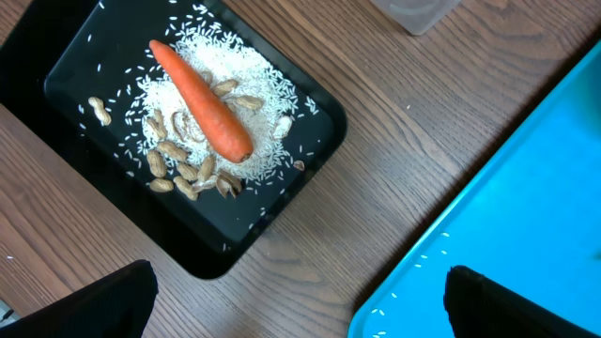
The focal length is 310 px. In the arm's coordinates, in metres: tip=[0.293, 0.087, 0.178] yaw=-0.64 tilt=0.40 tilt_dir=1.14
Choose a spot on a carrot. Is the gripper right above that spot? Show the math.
Carrot: pixel (228, 137)
Spot straight below the gripper: (318, 195)
Error right in the image ≈ -0.069 m
Error up in the image ≈ 0.049 m
Image right, in the arm's axes = (cos(yaw), sin(yaw)) = (cos(-0.64), sin(-0.64)) = (0.802, -0.597)
Image up, in the arm's axes = (-sin(yaw), cos(yaw)) = (0.597, 0.802)
Move = error right * image right + error up * image up = -0.069 * (0.802, -0.597) + 0.049 * (0.597, 0.802) = (-0.026, 0.080) m
Goal = tip + move = (0.293, 0.087) + (-0.026, 0.080) = (0.267, 0.167) m
Distance to move = sqrt((-0.026)^2 + 0.080^2) = 0.084 m
Lined up (within 0.02 m)? 0.084 >= 0.02, so no
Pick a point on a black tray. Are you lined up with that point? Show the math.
Black tray: pixel (51, 78)
Spot straight below the gripper: (318, 195)
Error right in the image ≈ -0.257 m
Error up in the image ≈ 0.107 m
Image right, in the arm's axes = (cos(yaw), sin(yaw)) = (cos(-0.64), sin(-0.64)) = (0.802, -0.597)
Image up, in the arm's axes = (-sin(yaw), cos(yaw)) = (0.597, 0.802)
Move = error right * image right + error up * image up = -0.257 * (0.802, -0.597) + 0.107 * (0.597, 0.802) = (-0.142, 0.239) m
Goal = tip + move = (0.293, 0.087) + (-0.142, 0.239) = (0.151, 0.326) m
Distance to move = sqrt((-0.142)^2 + 0.239^2) = 0.278 m
Lined up (within 0.02 m)? 0.278 >= 0.02, so no
